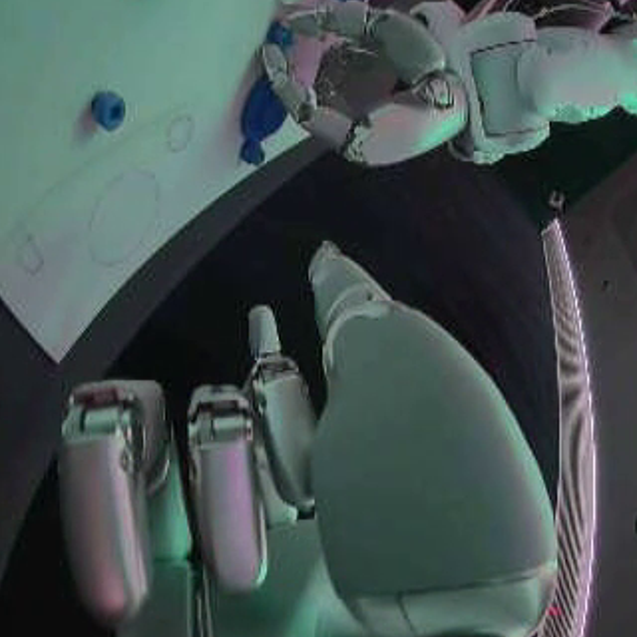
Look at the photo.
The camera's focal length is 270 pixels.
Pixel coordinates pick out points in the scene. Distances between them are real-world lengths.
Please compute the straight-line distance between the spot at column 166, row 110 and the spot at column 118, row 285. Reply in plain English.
Roughly 0.122 m in a straight line.

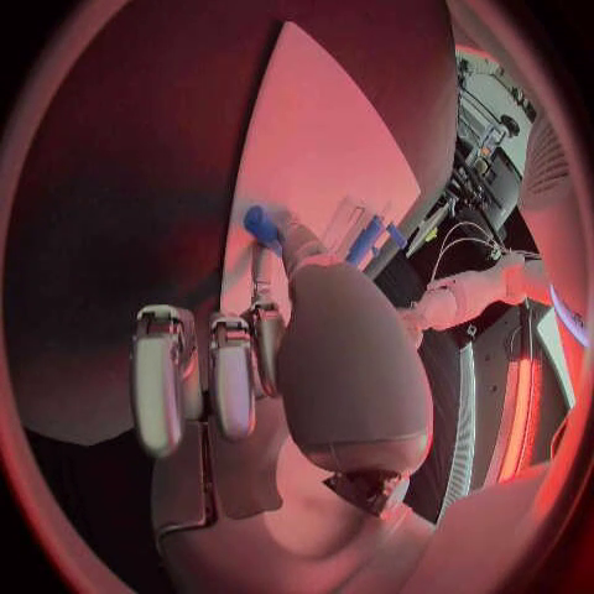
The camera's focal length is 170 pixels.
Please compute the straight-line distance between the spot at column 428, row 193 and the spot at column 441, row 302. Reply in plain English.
Roughly 0.247 m in a straight line.

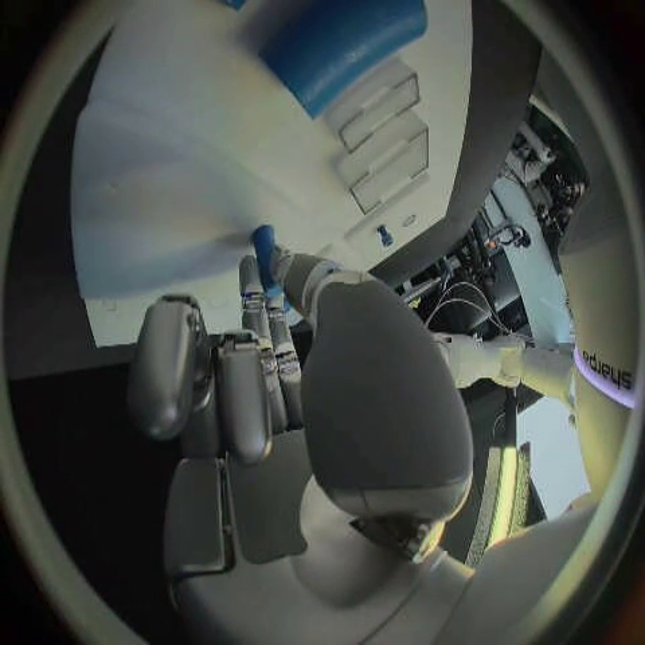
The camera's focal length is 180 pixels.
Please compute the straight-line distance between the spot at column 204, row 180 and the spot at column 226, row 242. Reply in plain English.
Roughly 0.050 m in a straight line.

